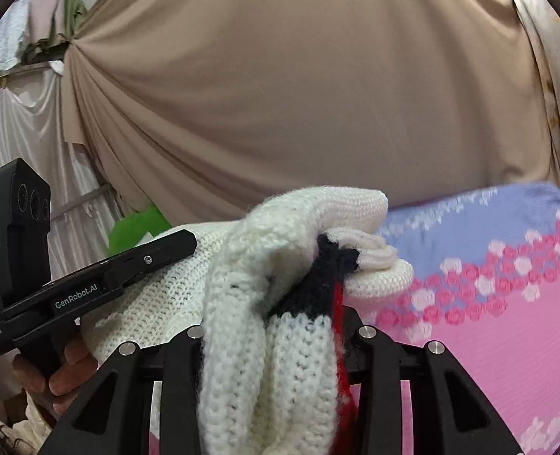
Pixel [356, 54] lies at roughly 34.3cm from the camera.
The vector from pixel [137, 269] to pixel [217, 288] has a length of 7.3cm.
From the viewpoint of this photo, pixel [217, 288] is 7.9cm away.
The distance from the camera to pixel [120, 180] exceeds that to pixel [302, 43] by 44.9cm.
